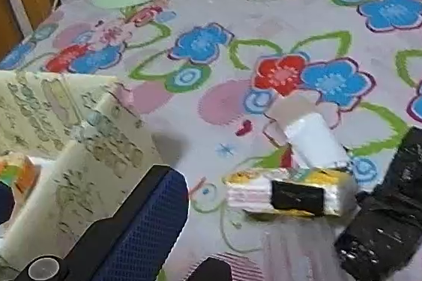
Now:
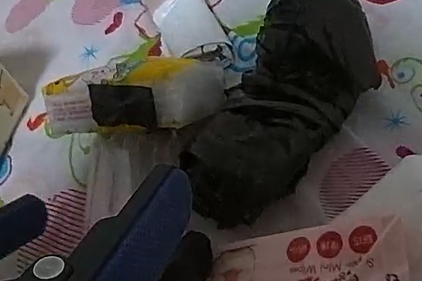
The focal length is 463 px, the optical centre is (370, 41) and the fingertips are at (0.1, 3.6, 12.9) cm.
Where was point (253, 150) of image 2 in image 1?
[388, 236]
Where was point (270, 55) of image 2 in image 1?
[398, 178]
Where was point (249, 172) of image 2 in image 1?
[386, 250]
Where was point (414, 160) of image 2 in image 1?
out of view
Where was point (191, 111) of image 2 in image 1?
[342, 207]
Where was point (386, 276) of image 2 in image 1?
out of view
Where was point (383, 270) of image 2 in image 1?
out of view
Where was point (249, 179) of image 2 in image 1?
[386, 254]
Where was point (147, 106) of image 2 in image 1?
[316, 200]
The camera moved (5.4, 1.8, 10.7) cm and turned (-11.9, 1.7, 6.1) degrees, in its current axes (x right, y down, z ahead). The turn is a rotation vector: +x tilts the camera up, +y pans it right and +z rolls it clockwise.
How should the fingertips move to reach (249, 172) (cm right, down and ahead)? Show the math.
Match in image 1: (386, 250)
Lens distortion: too large to triangulate
Depth ~ 15.1 cm
Right of the camera ~ -4.2 cm
Down from the camera ~ 4.5 cm
From the fingertips = (right, down, depth) - fingertips = (-4.2, 4.5, 15.1) - (0.1, 3.6, 12.9) = (-4.3, 0.9, 2.2) cm
Between the fingers? no
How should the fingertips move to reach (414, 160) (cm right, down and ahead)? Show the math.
Match in image 1: out of view, so can't triangulate
Depth ~ 14.9 cm
Right of the camera ~ 1.4 cm
Down from the camera ~ 4.0 cm
From the fingertips = (right, down, depth) - fingertips = (1.4, 4.0, 14.9) - (0.1, 3.6, 12.9) = (1.3, 0.4, 2.0) cm
Between the fingers? no
